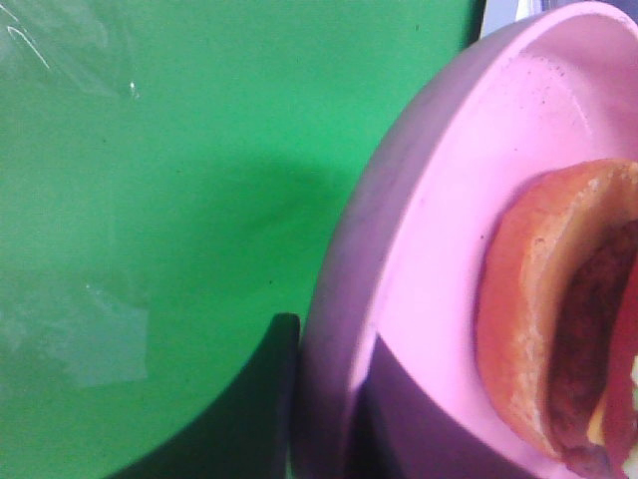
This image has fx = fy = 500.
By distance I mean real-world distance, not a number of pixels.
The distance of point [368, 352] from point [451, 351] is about 7.5 centimeters.
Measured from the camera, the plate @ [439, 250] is 14.4 centimeters away.
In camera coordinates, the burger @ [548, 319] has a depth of 14.4 centimeters.
